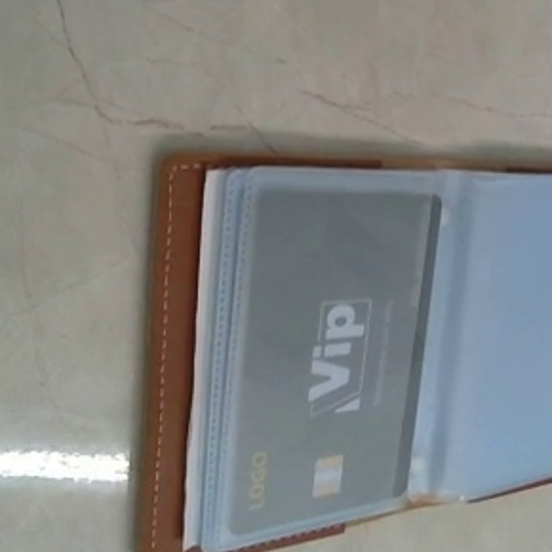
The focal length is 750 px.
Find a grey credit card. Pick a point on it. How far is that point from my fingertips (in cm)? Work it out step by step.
Where the fingertips would meet: pixel (345, 479), depth ≈ 9.3 cm
Grey credit card: pixel (339, 261), depth ≈ 18.5 cm
Forward = object depth - fingertip depth = 18.5 - 9.3 = 9.2 cm
Right of the fingertips ≈ -0.1 cm
Down from the fingertips ≈ -1.9 cm
Total distance = √(forward² + right² + down²) = √(9.2² + (-0.1)² + (-1.9)²) = 9.4 cm
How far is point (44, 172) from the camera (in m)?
0.157
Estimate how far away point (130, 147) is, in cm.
16.5
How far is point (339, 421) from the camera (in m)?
0.193
